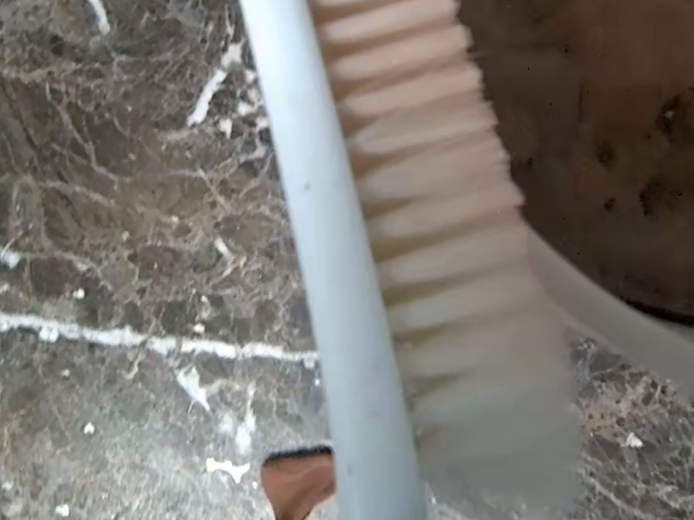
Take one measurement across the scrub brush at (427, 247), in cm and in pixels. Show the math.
Actual size ~ 2.9 cm
Edge pixels: (301, 270), (527, 229)
Size in the image = sqrt((527 - 301)**2 + (270 - 229)**2) = 230 px
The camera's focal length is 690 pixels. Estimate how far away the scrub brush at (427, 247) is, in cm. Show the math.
Distance = focal length * actual size / size in the image = 690 * 2.9 / 230 = 8.7 cm
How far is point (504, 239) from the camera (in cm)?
8.8
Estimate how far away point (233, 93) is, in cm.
30.2
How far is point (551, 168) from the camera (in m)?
0.183
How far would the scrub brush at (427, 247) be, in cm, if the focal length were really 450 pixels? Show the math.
Distance = focal length * actual size / size in the image = 450 * 2.9 / 230 = 5.7 cm
